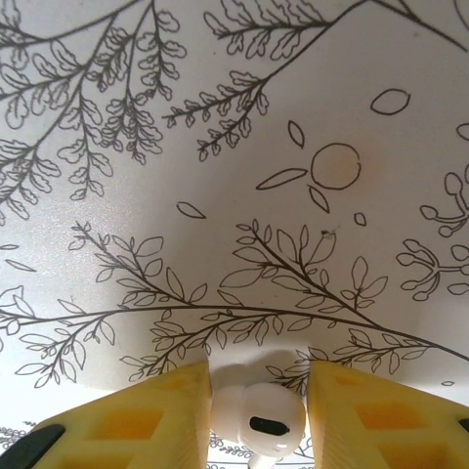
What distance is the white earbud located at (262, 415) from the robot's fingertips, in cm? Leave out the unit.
1.0
